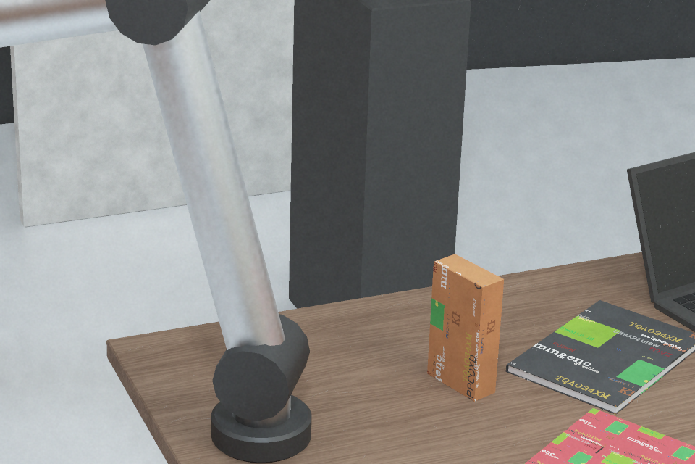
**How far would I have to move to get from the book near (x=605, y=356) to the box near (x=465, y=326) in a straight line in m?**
about 0.23 meters

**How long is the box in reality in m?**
about 0.17 meters

